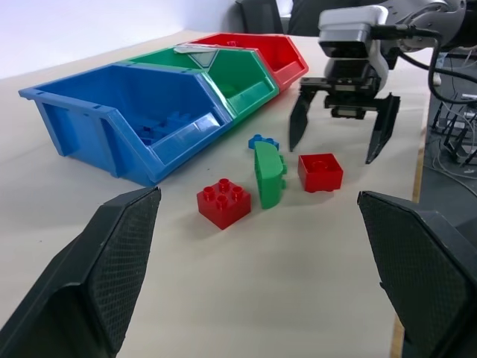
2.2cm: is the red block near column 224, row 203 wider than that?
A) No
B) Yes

B) Yes

